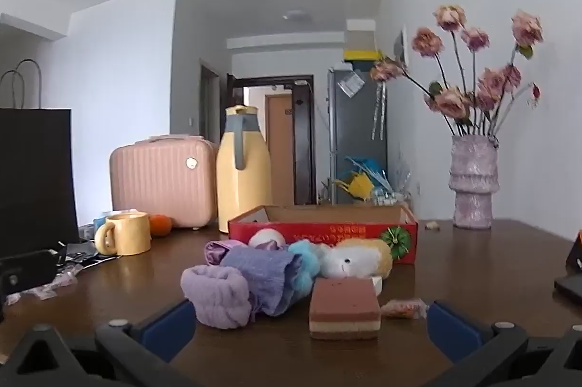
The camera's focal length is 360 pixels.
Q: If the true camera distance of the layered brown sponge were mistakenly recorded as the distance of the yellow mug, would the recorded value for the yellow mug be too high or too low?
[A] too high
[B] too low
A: B
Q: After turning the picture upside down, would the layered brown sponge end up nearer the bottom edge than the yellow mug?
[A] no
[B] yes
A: A
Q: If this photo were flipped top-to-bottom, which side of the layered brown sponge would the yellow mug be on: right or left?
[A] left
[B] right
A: A
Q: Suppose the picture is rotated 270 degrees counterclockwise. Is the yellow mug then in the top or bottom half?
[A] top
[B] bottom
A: A
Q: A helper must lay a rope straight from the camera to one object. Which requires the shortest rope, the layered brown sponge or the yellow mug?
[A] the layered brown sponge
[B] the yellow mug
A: A
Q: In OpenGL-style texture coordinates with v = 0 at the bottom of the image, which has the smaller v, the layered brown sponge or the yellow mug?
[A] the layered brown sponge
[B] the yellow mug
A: A
